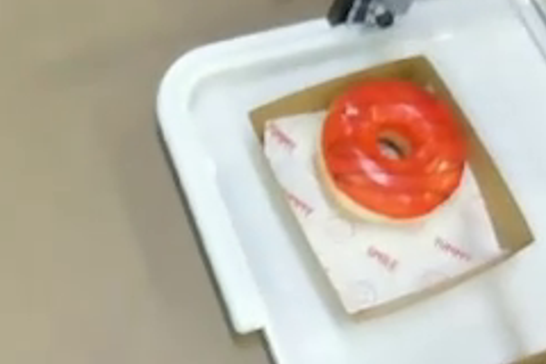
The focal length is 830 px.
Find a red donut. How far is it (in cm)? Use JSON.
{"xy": [394, 144], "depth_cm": 51.0}
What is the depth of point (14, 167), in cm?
49.6
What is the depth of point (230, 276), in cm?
45.2
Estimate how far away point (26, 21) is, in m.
0.542
